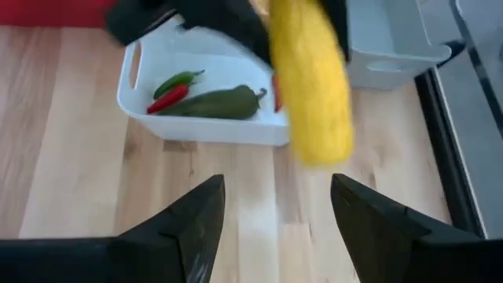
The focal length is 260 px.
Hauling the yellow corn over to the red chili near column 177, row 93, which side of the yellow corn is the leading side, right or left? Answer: Left.
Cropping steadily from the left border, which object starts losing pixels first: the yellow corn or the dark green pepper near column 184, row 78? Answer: The dark green pepper.
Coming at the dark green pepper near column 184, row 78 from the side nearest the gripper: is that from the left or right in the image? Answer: Right.
